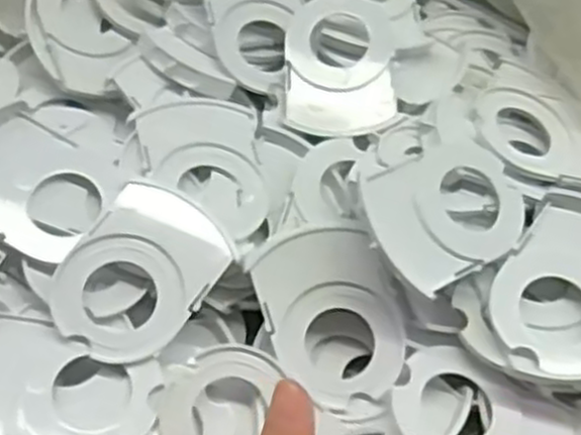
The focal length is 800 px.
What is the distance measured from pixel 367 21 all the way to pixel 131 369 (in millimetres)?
209

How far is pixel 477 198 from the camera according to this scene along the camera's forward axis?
1.157 ft

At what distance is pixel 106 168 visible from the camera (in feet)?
1.142

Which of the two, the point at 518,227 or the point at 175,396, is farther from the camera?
the point at 518,227

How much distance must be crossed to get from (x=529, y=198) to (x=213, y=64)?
0.544ft

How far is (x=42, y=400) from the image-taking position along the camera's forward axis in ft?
0.985

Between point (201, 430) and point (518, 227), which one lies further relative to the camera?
point (518, 227)

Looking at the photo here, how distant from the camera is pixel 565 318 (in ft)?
1.088

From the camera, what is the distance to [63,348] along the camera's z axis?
31.2cm

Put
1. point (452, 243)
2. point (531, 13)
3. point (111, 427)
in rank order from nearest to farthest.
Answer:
point (111, 427) → point (452, 243) → point (531, 13)

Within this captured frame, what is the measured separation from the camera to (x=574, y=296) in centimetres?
34.2

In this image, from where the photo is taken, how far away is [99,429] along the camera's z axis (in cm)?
29.5

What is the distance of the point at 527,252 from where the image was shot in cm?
34.1

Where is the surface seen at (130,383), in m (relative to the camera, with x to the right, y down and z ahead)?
(-0.062, 0.064, 0.309)

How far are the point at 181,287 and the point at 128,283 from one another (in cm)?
2.6

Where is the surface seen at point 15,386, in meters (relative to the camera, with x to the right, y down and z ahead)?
(-0.104, 0.064, 0.302)

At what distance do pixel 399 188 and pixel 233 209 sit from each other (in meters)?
0.074

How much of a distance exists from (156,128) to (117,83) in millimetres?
45

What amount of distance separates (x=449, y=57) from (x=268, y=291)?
16.6 centimetres

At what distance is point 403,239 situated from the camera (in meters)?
0.326

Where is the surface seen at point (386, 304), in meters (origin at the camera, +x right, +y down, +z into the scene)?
(0.041, 0.037, 0.339)

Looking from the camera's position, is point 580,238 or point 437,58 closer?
point 580,238

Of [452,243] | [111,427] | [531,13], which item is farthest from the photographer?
[531,13]
